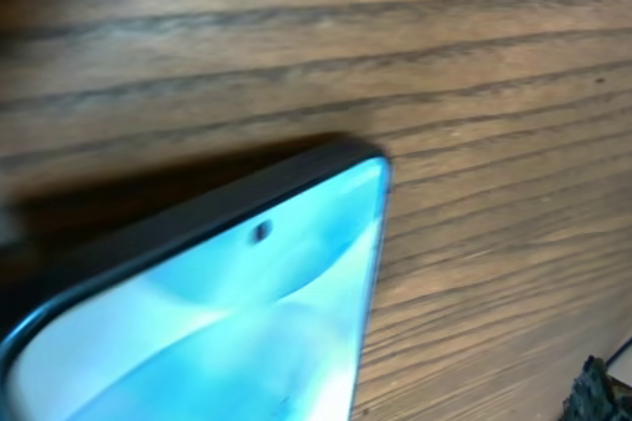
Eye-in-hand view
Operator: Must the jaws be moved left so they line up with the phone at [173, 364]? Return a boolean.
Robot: true
